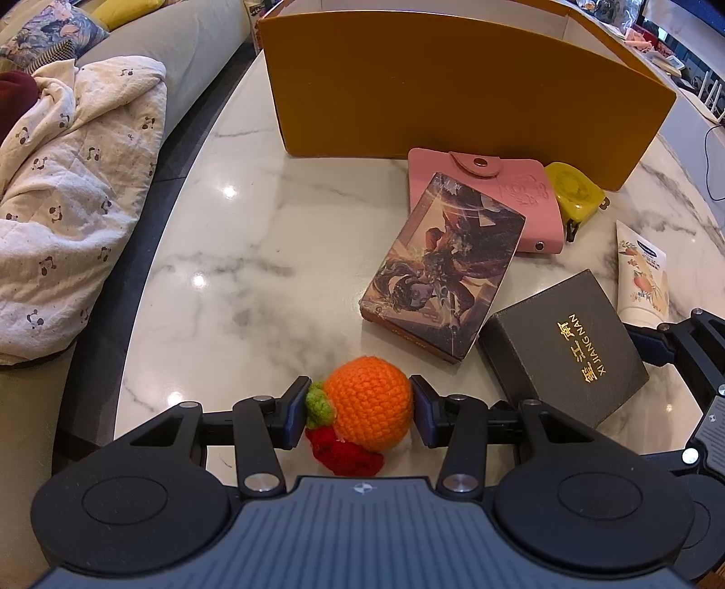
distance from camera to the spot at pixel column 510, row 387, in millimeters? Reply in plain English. The range from the camera to the spot at pixel column 510, row 387 is 148 mm.
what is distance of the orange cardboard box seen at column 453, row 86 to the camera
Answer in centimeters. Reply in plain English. The orange cardboard box seen at column 453, row 86 is at a depth of 17.5 cm.
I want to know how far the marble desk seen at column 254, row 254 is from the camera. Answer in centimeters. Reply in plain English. Relative to the camera, the marble desk seen at column 254, row 254 sits at a depth of 20.4 cm.
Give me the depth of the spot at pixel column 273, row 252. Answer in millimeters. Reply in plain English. Relative to the camera, the spot at pixel column 273, row 252 sits at a depth of 205 mm.
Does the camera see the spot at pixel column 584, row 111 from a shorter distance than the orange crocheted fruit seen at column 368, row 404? nope
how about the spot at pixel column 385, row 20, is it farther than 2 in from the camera yep
